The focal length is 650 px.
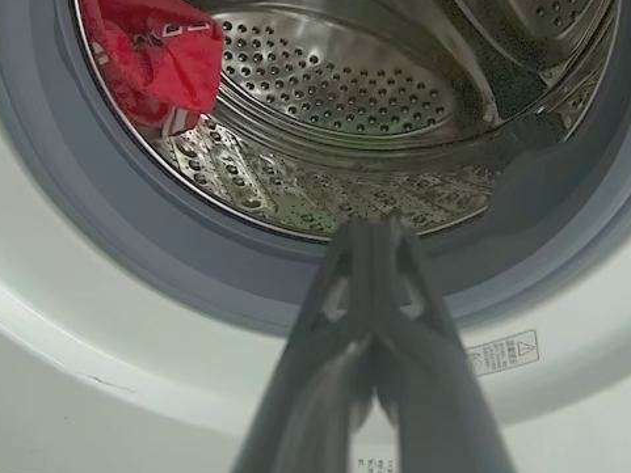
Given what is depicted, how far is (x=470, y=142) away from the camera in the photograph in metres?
0.74

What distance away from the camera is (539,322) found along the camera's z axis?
37.5 cm

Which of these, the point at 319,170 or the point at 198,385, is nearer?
the point at 198,385

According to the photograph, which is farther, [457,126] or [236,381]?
[457,126]

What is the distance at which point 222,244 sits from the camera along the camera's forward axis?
16.50 inches

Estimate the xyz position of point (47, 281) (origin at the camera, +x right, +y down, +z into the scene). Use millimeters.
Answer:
(-158, 26, 405)

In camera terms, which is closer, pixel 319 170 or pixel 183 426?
pixel 183 426

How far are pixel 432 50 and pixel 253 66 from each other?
197 mm

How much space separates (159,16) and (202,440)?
27.5cm

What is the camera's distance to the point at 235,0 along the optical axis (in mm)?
667

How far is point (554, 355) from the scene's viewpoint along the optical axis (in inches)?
15.23

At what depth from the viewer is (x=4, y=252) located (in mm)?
394

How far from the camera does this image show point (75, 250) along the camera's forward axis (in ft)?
1.28

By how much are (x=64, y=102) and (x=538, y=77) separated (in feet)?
1.65

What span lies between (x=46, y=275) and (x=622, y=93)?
1.106 feet

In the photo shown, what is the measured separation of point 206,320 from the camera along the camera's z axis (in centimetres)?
41.0

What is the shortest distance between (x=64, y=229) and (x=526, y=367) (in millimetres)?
285

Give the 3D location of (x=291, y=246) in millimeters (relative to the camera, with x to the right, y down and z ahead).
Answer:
(-15, 7, 441)

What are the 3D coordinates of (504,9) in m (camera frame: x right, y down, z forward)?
(0.193, -0.233, 0.635)

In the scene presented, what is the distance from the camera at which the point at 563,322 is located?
37.2 centimetres

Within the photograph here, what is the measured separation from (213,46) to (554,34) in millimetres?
395
